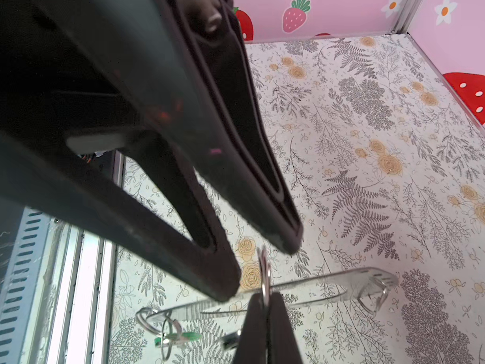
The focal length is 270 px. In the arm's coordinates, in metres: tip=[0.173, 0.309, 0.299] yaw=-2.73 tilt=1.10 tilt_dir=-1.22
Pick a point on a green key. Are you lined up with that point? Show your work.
Green key: at (186, 335)
Spot straight below the gripper: (238, 349)
Error right in the picture ≈ -0.065 m
Error up in the picture ≈ 0.013 m
Picture right, in the arm's axes = (cos(yaw), sin(yaw)) = (cos(-2.73), sin(-2.73)) = (-0.916, -0.400)
Picture up, in the arm's axes = (-sin(yaw), cos(yaw)) = (0.400, -0.916)
Move = error right · picture right + error up · picture up = -0.065 · (-0.916, -0.400) + 0.013 · (0.400, -0.916) = (0.065, 0.014) m
Target = tip + move = (0.173, 0.309) + (0.065, 0.014) = (0.238, 0.323) m
Length of the move = √(0.065² + 0.014²) = 0.066 m
Lined up (within 0.02 m)? 0.066 ≥ 0.02, so no
